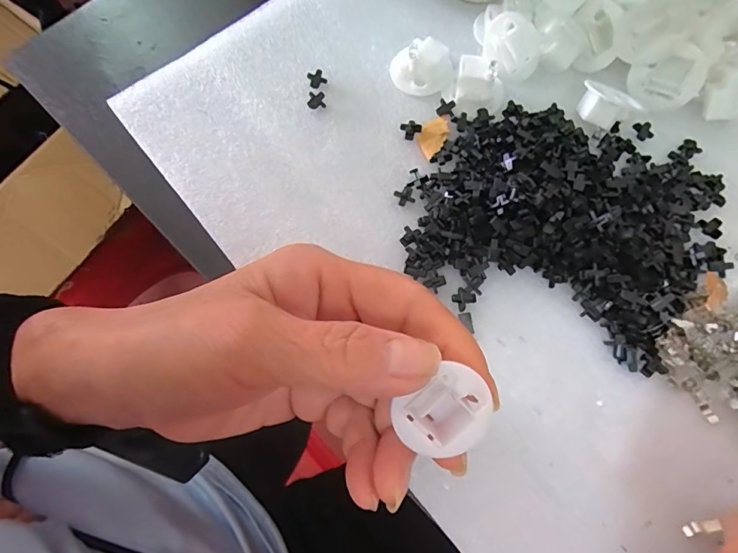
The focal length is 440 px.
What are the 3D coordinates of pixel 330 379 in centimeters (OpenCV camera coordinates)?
(-1.1, 3.0, 12.8)

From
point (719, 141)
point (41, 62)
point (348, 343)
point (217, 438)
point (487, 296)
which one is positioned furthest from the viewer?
point (41, 62)

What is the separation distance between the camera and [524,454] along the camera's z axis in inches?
7.15

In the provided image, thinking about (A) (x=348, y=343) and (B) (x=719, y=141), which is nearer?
(A) (x=348, y=343)

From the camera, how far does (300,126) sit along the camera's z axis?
23.1 cm

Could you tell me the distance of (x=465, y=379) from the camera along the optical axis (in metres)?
0.14

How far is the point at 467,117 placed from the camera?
0.23 m

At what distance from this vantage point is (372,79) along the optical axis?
23.6 centimetres

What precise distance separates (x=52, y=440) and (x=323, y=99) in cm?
19.8

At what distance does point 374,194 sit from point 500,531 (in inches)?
6.20

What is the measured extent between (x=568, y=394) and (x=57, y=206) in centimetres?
46.4

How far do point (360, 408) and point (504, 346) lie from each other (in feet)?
0.24

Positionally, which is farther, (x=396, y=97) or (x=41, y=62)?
(x=41, y=62)

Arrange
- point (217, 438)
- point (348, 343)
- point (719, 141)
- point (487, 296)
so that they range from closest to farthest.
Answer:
point (348, 343) → point (217, 438) → point (487, 296) → point (719, 141)

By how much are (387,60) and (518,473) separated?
0.22 metres

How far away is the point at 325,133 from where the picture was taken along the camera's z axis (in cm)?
22.9

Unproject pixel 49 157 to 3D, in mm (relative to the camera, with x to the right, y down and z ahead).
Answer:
(-308, -115, 421)

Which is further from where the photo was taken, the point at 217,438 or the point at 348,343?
the point at 217,438

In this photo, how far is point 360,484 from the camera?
0.15 metres

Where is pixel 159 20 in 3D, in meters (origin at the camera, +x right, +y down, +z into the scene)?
(-0.124, -0.151, 0.258)

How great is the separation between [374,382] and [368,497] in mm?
46

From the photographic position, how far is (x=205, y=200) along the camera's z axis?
21.9 cm

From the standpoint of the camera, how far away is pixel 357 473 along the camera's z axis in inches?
6.06
